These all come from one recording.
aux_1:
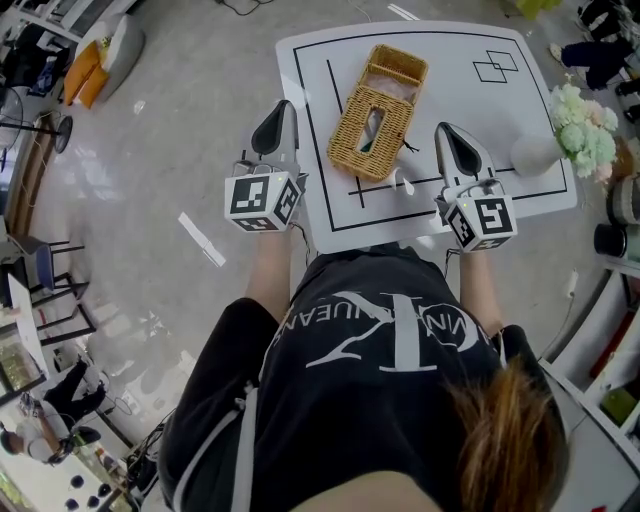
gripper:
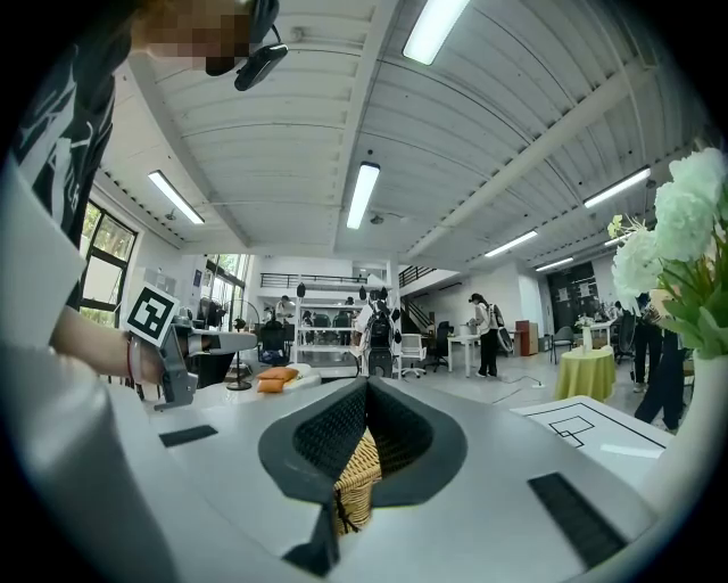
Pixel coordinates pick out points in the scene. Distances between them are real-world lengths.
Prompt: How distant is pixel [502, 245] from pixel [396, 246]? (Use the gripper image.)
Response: It's about 2.37 meters.

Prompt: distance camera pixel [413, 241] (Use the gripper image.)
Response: 3.81 meters.

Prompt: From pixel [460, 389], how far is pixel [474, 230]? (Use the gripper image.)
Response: Estimated: 3.08 meters.

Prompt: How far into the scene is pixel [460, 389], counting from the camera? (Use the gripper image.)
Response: That's 2.35 meters.

